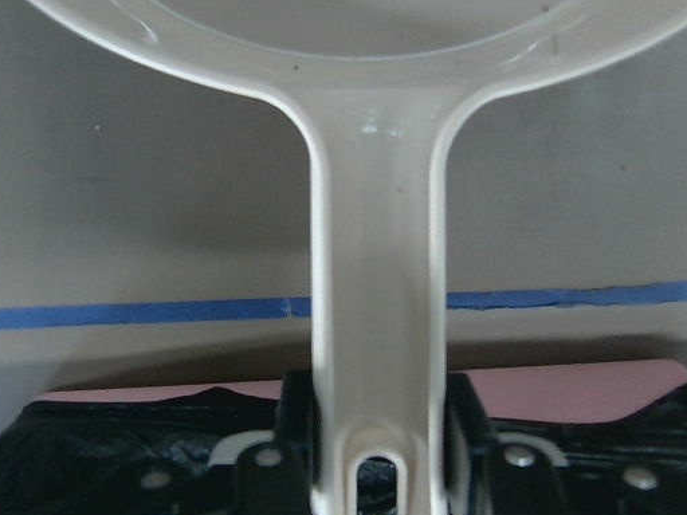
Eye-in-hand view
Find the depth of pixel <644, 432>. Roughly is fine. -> 20 cm, roughly.
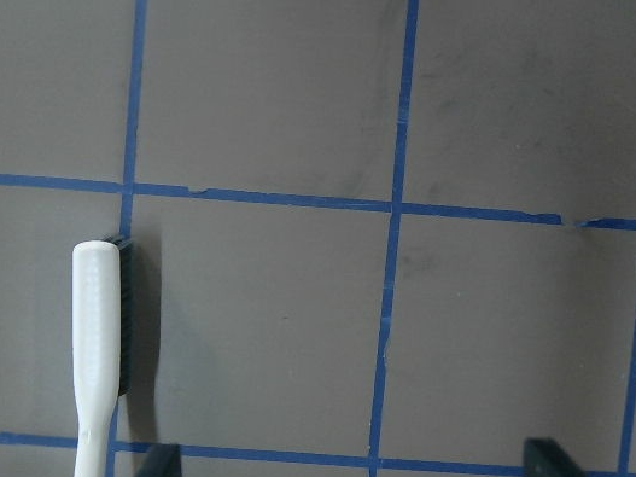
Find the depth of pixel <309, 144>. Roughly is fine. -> 51 cm, roughly.
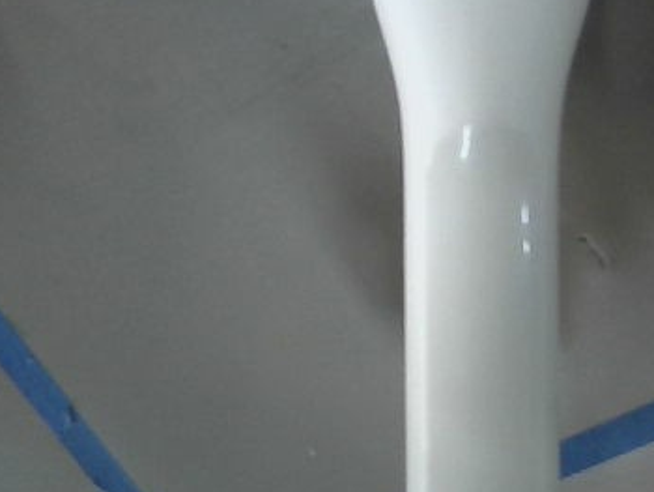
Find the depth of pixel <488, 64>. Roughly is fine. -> 13 cm, roughly.
